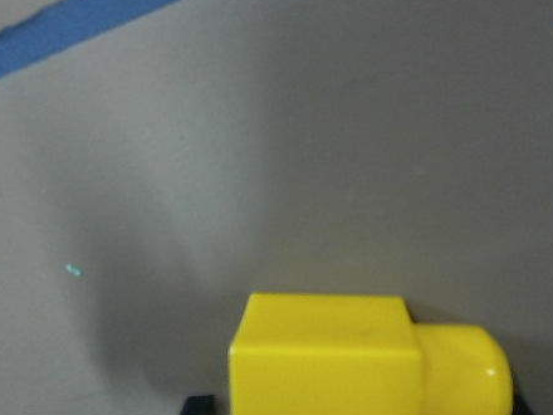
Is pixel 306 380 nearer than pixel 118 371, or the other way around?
pixel 306 380

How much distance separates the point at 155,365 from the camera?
15.2 cm

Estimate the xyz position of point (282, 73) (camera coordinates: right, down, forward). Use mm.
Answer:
(1, -30, 132)

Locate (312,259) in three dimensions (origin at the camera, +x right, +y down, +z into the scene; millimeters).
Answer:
(9, 13, 141)

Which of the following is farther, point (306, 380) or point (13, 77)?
point (13, 77)

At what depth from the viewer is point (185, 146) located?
0.139 meters

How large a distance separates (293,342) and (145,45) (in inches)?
2.92

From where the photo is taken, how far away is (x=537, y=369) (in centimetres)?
14.1

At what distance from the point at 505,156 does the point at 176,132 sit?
0.251ft

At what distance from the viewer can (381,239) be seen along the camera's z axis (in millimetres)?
138

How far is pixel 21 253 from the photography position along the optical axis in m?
0.149

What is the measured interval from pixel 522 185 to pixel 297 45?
0.061 meters

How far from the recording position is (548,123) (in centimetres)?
12.8

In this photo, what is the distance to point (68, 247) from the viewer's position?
148mm

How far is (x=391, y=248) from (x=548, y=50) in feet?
0.186

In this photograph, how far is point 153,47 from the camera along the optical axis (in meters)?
0.134

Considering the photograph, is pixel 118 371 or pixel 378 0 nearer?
pixel 378 0

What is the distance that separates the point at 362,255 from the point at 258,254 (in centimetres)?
2.5

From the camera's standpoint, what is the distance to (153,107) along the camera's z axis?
137 mm

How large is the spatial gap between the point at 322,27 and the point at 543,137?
5.6cm

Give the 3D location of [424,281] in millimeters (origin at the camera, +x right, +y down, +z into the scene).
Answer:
(36, 18, 140)
